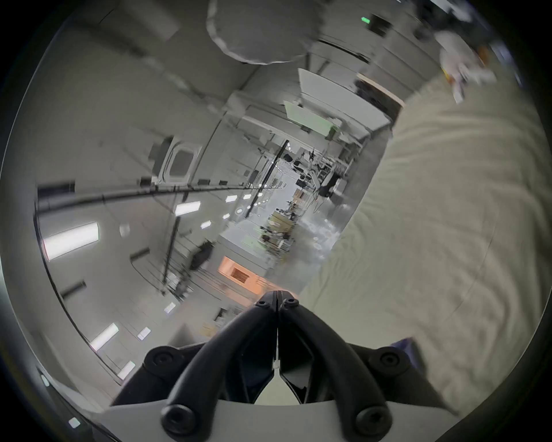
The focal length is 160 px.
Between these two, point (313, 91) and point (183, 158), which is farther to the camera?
point (183, 158)

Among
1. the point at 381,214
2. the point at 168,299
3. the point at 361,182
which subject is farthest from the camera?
the point at 168,299

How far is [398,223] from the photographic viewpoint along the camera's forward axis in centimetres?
45.2

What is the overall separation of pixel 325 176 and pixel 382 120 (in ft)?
6.971

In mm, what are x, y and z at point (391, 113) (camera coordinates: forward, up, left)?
(1859, 1787, -1906)

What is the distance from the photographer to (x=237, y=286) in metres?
7.192

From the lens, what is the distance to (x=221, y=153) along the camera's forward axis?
665.3 centimetres

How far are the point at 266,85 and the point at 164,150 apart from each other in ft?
18.403

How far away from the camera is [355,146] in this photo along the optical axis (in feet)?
12.549

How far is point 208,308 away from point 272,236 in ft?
14.685

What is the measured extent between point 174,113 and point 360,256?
547.7cm

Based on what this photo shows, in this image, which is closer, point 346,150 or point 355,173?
point 355,173

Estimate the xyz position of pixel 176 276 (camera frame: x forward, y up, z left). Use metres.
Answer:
(6.331, -2.558, 4.584)

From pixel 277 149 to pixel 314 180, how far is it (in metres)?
4.055

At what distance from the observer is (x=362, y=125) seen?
2.694 meters

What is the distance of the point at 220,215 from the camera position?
25.942ft

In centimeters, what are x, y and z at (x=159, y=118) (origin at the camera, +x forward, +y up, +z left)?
(311.6, 283.2, 319.8)

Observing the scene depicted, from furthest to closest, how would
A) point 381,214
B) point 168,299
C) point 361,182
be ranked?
point 168,299 > point 361,182 > point 381,214

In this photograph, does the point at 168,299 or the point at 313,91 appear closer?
the point at 313,91

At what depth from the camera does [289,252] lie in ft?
18.529

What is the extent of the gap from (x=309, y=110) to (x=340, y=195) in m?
2.307

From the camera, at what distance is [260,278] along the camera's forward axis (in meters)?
7.122

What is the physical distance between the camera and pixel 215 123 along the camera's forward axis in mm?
5289
